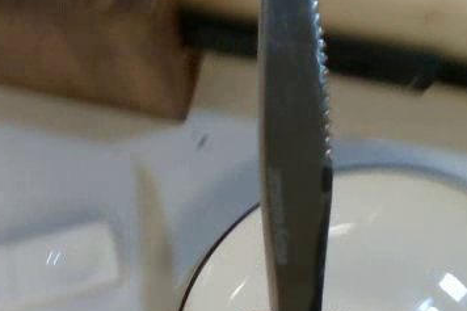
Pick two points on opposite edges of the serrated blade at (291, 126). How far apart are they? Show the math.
True size ≈ 1.3 cm
Edges: (259, 127), (326, 126)
Size in pixels = sqrt((326 - 259)^2 + (127 - 126)^2) = 67 px
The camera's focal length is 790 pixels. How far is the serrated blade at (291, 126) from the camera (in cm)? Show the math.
Depth = focal length * true size / size in pixels = 790 * 1.3 / 67 = 15.3 cm
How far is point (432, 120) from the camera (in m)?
0.393
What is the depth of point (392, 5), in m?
0.307
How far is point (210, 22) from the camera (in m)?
0.344
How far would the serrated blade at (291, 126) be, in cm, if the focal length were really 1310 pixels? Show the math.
Depth = focal length * true size / size in pixels = 1310 * 1.3 / 67 = 25.4 cm
